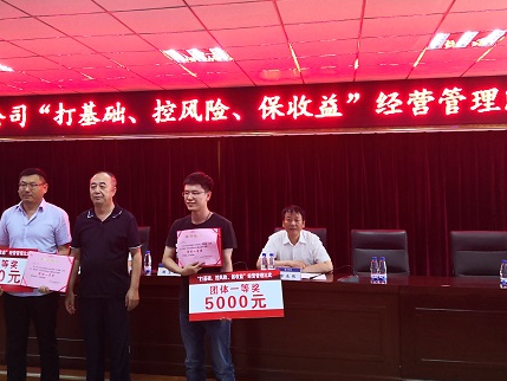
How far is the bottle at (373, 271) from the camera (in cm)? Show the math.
Opposite edges: (374, 256), (374, 283)
Physical size ≈ 20.4 cm
Size in pixels = 283 − 256 = 27 px
Focal length ≈ 550 px
Depth = focal length × physical size ÷ size in pixels = 550 × 20.4 ÷ 27 = 415.6 cm
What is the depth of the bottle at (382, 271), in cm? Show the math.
Opposite edges: (383, 256), (383, 283)
Physical size ≈ 20.4 cm
Size in pixels = 283 − 256 = 27 px
Depth = focal length × physical size ÷ size in pixels = 550 × 20.4 ÷ 27 = 415.6 cm
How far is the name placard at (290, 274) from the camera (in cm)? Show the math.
Opposite edges: (276, 268), (301, 279)
Physical size ≈ 20.8 cm
Size in pixels = √((301 − 276)² + (279 − 268)²) = 27 px
Depth = focal length × physical size ÷ size in pixels = 550 × 20.8 ÷ 27 = 423.7 cm
